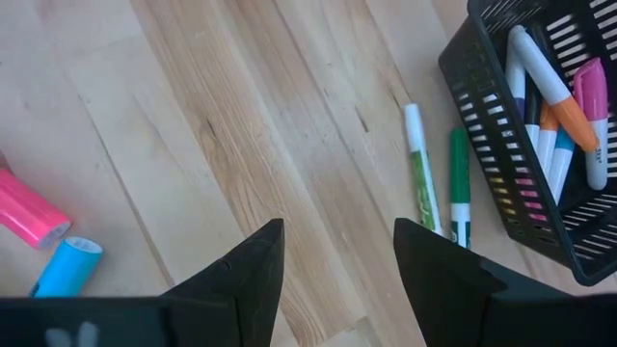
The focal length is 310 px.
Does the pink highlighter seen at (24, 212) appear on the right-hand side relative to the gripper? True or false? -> false
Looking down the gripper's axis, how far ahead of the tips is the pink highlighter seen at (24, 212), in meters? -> 0.031
